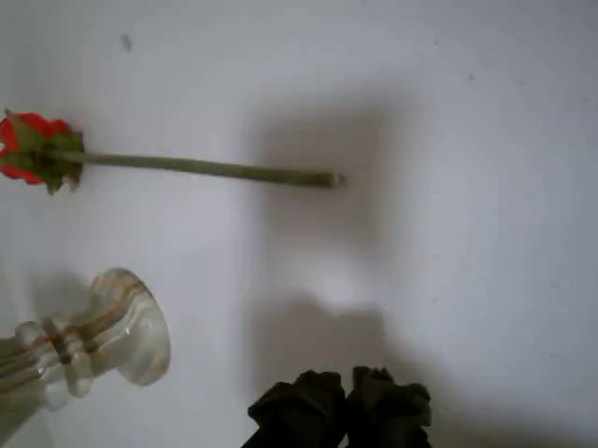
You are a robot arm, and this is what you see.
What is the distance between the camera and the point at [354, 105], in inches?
About 4 in from the camera.
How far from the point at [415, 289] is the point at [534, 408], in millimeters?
It's about 42 mm.
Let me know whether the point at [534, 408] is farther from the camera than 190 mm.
No.
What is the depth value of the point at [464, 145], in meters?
Close to 0.08 m.
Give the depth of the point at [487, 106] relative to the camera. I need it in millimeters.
Roughly 77 mm from the viewpoint.
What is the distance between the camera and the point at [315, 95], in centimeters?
Roughly 10 cm from the viewpoint.
